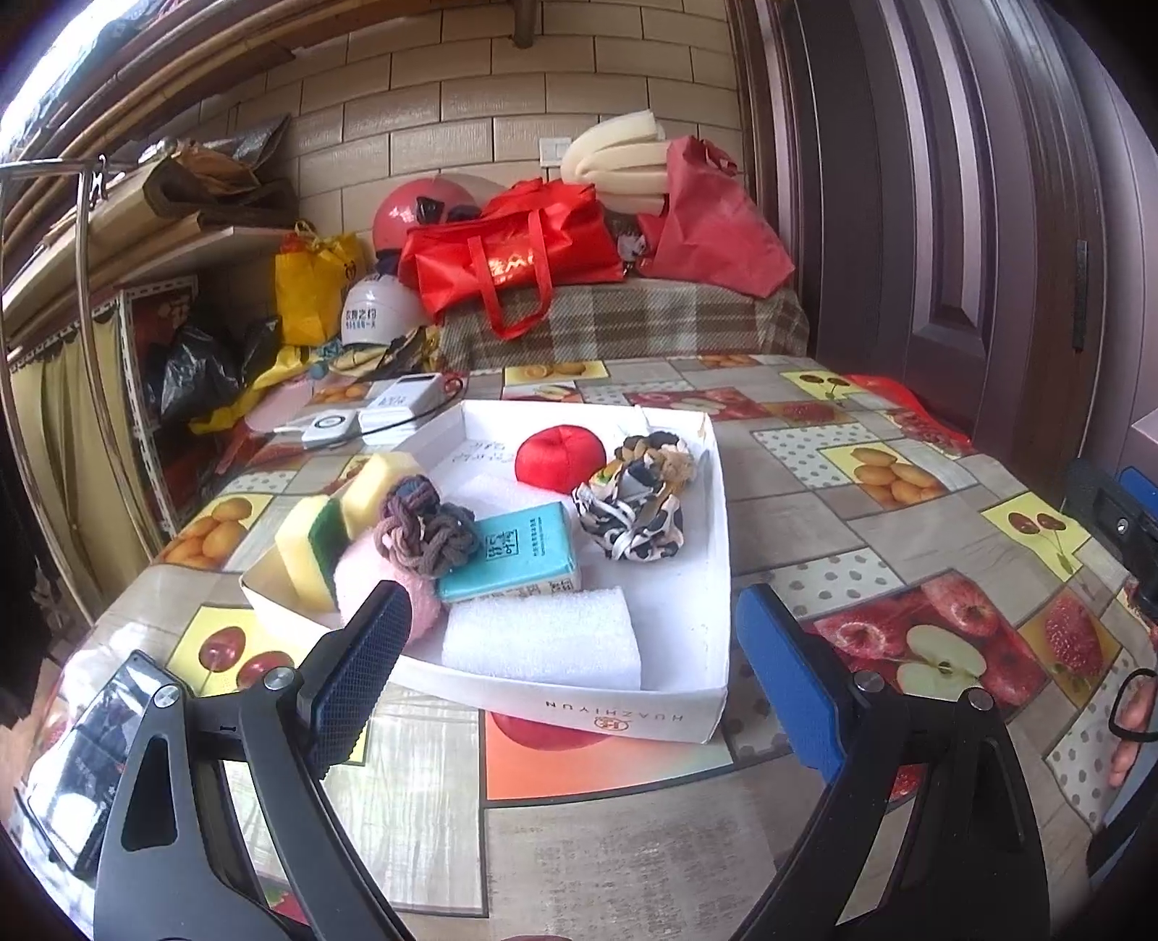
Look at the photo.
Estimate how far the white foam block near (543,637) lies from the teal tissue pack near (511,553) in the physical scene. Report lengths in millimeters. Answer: I get 49 mm.
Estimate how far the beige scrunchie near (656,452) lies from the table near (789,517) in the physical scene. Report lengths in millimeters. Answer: I get 118 mm.
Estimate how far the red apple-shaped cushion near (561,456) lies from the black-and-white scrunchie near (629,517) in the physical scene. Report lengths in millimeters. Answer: I get 75 mm.
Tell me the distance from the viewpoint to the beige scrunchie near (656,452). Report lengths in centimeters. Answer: Looks like 29.6 cm.
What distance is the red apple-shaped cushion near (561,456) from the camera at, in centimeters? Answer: Maybe 30.8 cm.
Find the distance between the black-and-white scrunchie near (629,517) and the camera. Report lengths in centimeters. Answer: Estimated at 25.6 cm.
